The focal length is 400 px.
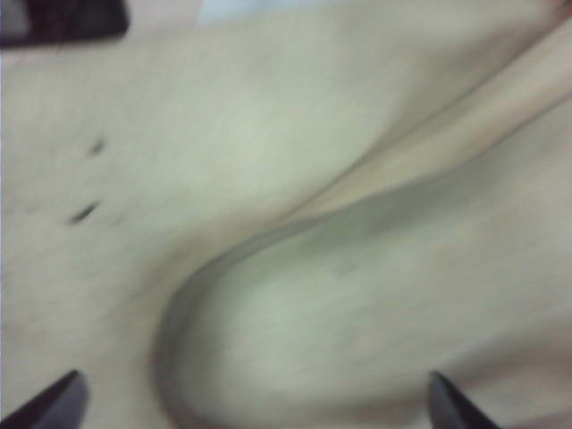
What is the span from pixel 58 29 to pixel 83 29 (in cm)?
1.0

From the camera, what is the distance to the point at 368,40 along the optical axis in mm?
207

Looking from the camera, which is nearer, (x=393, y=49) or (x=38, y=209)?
(x=38, y=209)

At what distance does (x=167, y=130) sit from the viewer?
0.184 meters

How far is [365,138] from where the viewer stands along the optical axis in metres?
0.199

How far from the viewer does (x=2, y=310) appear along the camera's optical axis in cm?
16.2

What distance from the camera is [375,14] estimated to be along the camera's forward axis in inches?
8.28

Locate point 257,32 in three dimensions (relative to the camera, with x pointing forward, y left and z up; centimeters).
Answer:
(19.7, 1.7, 8.9)

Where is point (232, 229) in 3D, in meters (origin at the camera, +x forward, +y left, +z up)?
(0.184, 0.028, -0.006)

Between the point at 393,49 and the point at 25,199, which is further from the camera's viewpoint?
the point at 393,49

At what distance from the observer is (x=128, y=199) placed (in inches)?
7.03

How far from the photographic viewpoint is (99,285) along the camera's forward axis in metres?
0.171

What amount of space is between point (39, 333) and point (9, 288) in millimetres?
22

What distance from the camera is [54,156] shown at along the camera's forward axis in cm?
17.4

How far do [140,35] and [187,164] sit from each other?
6.3cm

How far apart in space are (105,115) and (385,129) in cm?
13.0

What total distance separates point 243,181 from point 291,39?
0.075 meters

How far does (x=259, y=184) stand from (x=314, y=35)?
0.265 ft

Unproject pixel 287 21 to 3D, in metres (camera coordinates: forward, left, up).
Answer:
(0.200, 0.003, 0.095)

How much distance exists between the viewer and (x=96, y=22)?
18.3 cm
